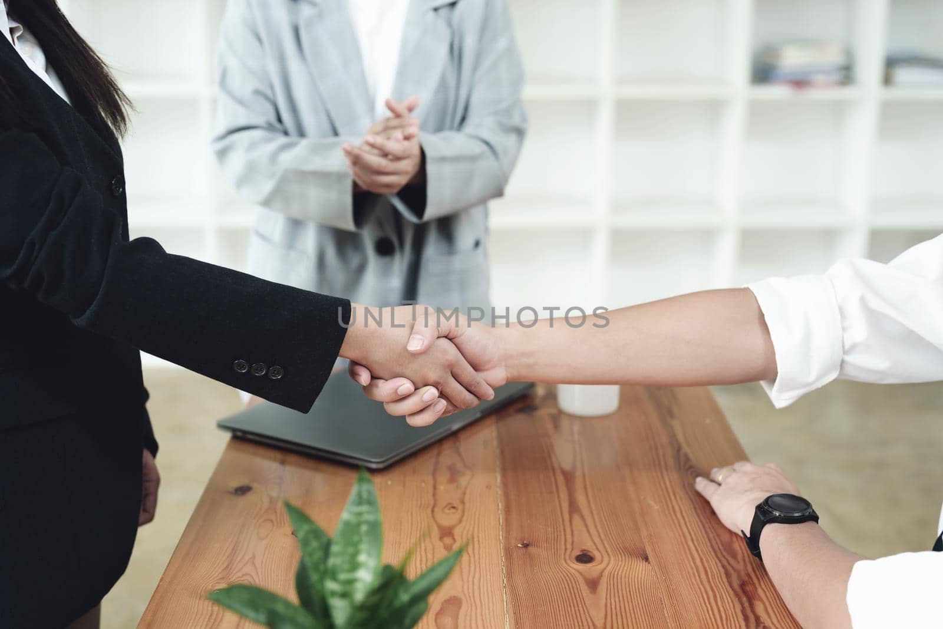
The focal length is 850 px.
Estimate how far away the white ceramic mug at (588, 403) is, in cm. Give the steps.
Endpoints: (556, 400), (619, 401)
Real size ≈ 9.5 cm
Size in pixels = √((619 - 556)² + (401 - 400)²) = 63 px
Depth = focal length × real size / size in pixels = 850 × 9.5 / 63 = 128.2 cm
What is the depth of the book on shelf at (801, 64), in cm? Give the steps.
Endpoints: (752, 64), (850, 64)
Real size ≈ 36.5 cm
Size in pixels = 850 - 752 = 98 px
Depth = focal length × real size / size in pixels = 850 × 36.5 / 98 = 316.6 cm
